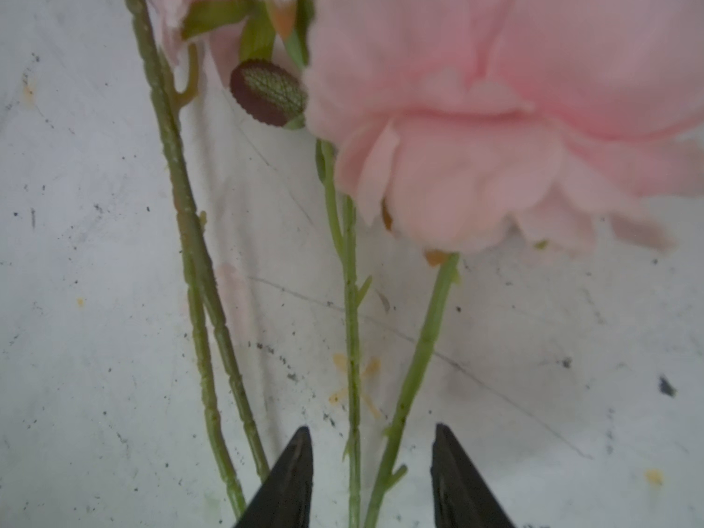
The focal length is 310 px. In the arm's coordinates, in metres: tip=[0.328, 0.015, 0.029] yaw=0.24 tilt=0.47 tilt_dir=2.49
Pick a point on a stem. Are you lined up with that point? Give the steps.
Stem: pixel (423, 355)
Going straight down, the gripper lands at: (392, 402)
Offset right in the picture ≈ 0.011 m
Offset up in the picture ≈ 0.018 m
Picture right, in the arm's axes = (cos(yaw), sin(yaw)) = (cos(0.24), sin(0.24)) = (0.971, 0.238)
Picture up, in the arm's axes = (-sin(yaw), cos(yaw)) = (-0.238, 0.971)
Move = offset right × picture right + offset up × picture up = 0.011 × (0.971, 0.238) + 0.018 × (-0.238, 0.971) = (0.006, 0.020) m
Goal = tip + move = (0.328, 0.015) + (0.006, 0.020) = (0.334, 0.035) m
Length of the move = √(0.006² + 0.020²) = 0.021 m
Lined up (within 0.02 m)? 0.021 ≥ 0.02, so no
